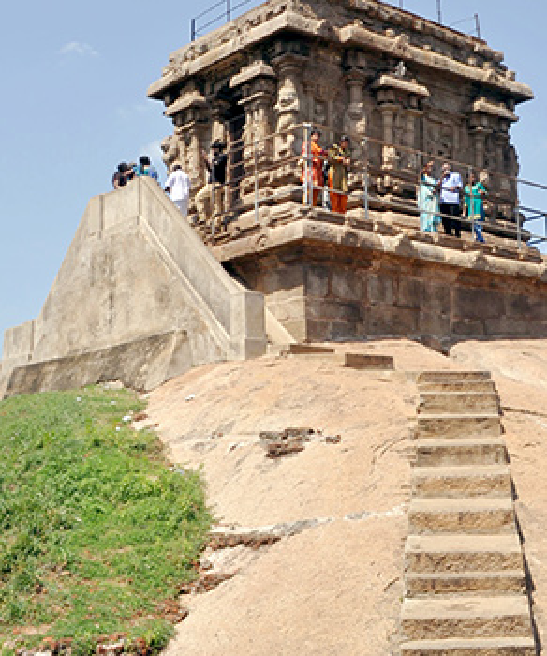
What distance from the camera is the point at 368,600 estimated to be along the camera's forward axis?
717cm

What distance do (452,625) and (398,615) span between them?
0.40m

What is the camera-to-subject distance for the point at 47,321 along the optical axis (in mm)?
16413

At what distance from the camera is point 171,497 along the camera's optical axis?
30.5 feet

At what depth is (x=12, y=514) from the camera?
9.50 metres

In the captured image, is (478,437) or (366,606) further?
(478,437)

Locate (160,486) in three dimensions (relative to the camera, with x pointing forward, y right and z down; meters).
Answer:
(9.46, -0.96, 1.34)

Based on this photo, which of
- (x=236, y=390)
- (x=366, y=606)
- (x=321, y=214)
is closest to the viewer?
(x=366, y=606)

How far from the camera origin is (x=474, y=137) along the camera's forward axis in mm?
20974

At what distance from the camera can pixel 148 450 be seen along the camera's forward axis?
10387 millimetres

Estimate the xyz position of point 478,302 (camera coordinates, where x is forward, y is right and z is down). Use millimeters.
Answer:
(16637, 3114, -384)

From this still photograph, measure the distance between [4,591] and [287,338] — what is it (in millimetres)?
5925

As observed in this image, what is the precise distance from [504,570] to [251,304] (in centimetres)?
585

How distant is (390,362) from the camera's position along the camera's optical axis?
12200mm

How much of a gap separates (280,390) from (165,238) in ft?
13.2

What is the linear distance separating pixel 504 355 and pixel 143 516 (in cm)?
718

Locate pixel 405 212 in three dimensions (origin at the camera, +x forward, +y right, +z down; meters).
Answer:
(18.69, 2.25, -1.97)

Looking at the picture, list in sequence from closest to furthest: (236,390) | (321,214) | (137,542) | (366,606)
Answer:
(366,606) < (137,542) < (236,390) < (321,214)

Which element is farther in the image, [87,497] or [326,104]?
[326,104]

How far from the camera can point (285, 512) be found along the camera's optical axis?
335 inches

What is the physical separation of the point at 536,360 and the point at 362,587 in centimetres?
767

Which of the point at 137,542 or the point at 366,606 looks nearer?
the point at 366,606

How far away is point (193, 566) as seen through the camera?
329 inches
